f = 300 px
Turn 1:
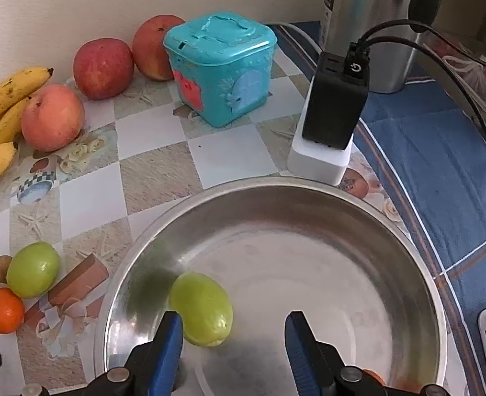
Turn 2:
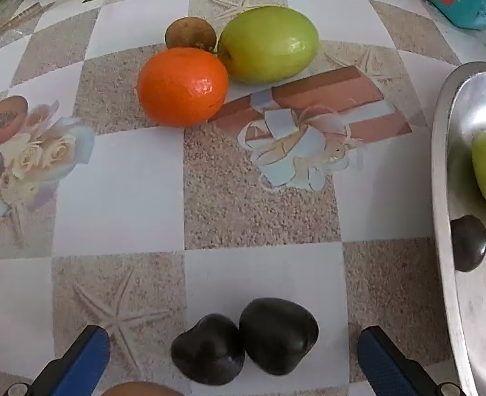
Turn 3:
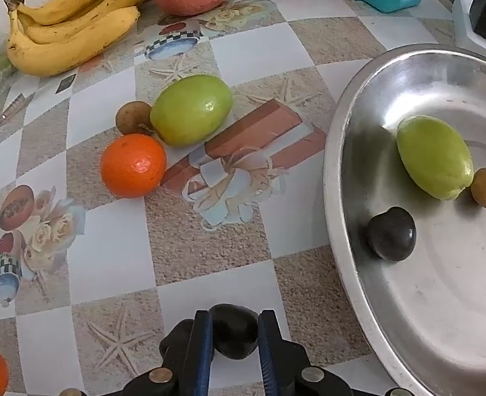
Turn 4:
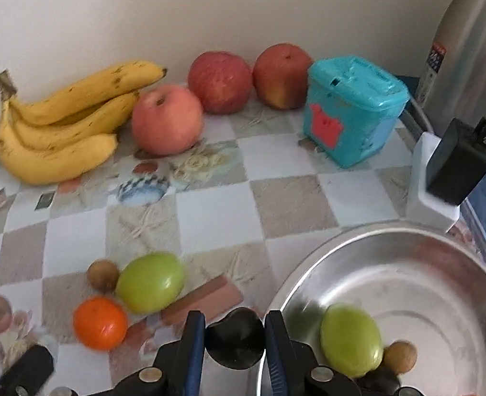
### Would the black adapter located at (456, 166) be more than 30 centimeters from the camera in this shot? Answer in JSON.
{"answer": false}

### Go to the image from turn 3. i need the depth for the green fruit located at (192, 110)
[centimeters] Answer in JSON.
{"answer_cm": 15.5}

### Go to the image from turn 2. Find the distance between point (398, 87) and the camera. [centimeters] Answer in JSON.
{"answer_cm": 14.7}

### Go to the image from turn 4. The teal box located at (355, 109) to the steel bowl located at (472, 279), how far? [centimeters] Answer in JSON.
{"answer_cm": 17.3}

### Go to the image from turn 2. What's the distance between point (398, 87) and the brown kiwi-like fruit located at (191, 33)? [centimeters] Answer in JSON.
{"answer_cm": 11.7}

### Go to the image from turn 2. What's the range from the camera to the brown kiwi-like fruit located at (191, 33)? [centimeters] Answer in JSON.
{"answer_cm": 12.9}

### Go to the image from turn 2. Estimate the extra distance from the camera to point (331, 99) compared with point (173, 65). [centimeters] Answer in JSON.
{"answer_cm": 3.3}

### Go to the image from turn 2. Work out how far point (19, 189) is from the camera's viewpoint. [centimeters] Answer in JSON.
{"answer_cm": 12.6}

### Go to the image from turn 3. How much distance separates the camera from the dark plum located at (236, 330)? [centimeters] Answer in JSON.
{"answer_cm": 11.4}

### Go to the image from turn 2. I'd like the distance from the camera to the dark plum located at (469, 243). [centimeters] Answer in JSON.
{"answer_cm": 10.2}

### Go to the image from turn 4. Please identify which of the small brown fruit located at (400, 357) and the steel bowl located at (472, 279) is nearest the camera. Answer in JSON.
{"answer": "small brown fruit"}

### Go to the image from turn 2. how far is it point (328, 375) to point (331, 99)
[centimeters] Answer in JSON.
{"answer_cm": 13.0}

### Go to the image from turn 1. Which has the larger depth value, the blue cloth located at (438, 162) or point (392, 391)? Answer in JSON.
{"answer": "blue cloth located at (438, 162)"}

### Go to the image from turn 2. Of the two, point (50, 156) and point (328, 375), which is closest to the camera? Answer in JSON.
{"answer": "point (328, 375)"}

